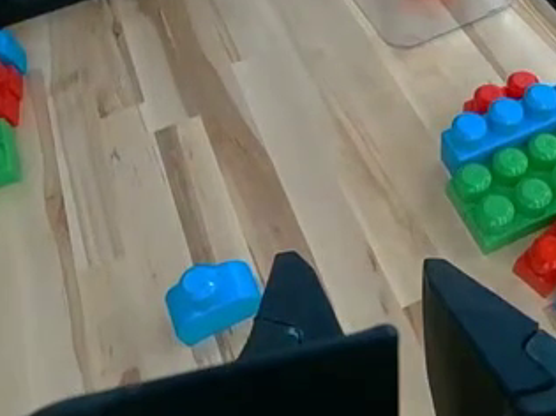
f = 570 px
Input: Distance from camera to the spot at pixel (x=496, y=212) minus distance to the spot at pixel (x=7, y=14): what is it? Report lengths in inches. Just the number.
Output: -10.7
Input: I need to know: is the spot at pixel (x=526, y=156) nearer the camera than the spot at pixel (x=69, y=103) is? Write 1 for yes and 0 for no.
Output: 1
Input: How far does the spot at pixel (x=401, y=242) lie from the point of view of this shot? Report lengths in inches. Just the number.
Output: 17.4
